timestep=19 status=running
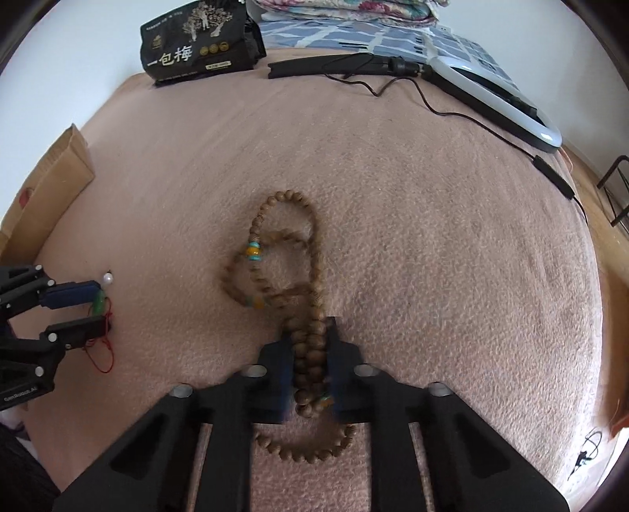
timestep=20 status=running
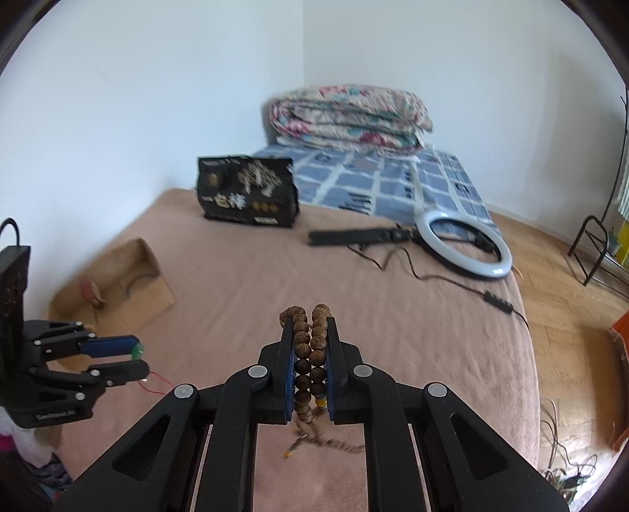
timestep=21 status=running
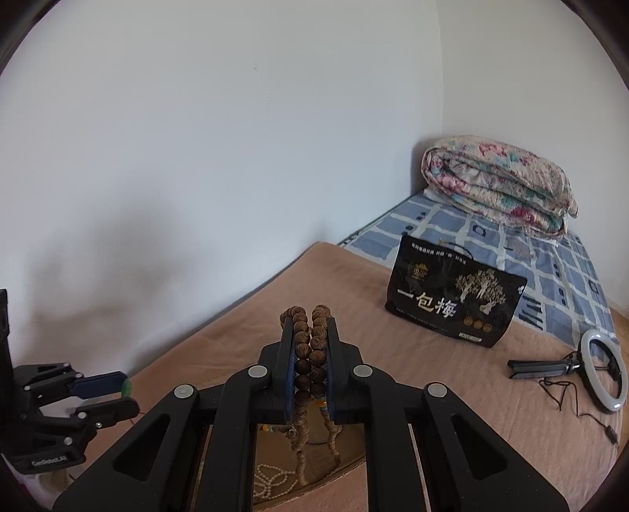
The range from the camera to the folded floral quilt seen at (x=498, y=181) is 69.7 cm.
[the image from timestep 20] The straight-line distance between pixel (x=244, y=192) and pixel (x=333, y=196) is 27.0 cm.
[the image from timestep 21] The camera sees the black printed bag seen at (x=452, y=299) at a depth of 34.9 cm.
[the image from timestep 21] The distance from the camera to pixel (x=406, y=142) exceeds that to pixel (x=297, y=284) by 30.0 cm.
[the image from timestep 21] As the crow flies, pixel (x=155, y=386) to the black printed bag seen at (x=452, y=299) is 51.6 cm.
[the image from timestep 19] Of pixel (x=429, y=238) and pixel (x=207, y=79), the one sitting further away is pixel (x=207, y=79).
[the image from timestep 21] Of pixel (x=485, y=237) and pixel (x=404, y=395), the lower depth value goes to pixel (x=404, y=395).
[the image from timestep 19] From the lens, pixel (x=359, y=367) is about 8.0 cm away.
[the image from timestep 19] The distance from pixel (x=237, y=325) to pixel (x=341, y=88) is 26.6 cm.
